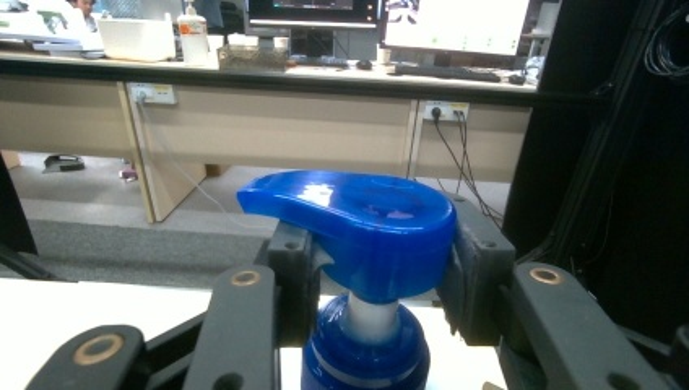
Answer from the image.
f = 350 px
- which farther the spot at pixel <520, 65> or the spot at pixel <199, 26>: The spot at pixel <520, 65>.
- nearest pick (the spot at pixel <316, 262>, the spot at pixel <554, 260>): The spot at pixel <316, 262>.
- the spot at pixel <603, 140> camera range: 93 centimeters.
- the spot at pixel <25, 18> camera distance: 153 centimeters.
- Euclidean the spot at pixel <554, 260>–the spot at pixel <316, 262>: 126 centimeters.
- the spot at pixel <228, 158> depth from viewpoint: 149 centimeters.
